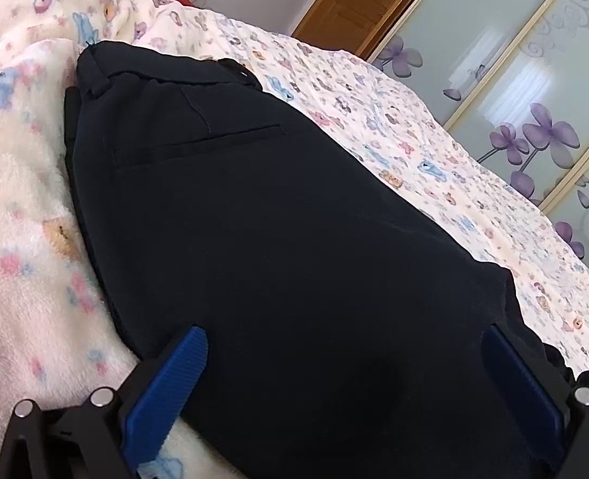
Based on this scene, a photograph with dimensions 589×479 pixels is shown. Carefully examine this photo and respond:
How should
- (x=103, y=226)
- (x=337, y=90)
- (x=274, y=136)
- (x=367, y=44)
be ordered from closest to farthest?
(x=103, y=226) → (x=274, y=136) → (x=337, y=90) → (x=367, y=44)

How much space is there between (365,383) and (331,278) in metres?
0.054

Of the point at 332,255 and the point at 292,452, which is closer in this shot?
the point at 292,452

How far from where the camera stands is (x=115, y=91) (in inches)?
6.04

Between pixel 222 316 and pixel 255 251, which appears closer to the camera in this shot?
pixel 222 316

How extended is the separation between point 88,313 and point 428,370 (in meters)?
0.153

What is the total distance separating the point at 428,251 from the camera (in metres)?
0.208

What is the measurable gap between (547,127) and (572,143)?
0.201m

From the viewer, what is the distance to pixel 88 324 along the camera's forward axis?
3.70 inches

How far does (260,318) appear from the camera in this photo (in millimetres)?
134

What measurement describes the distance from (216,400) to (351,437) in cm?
5.7

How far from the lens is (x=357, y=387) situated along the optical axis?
0.133m

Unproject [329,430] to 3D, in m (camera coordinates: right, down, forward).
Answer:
(0.011, 0.075, 0.114)

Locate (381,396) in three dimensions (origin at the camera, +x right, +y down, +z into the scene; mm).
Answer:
(37, 71, 133)

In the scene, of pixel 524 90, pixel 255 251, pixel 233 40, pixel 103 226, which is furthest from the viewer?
pixel 524 90

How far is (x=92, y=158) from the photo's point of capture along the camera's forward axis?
0.131m

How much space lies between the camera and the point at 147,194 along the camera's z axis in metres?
0.139

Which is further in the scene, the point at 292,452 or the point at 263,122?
the point at 263,122

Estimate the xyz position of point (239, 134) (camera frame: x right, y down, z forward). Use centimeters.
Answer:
(-3.6, -6.5, 19.9)

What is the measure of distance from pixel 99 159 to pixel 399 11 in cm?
240.5

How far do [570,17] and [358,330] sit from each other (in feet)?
8.110

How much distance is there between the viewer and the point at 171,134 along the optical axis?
16.8cm

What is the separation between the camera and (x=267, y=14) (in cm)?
245.5
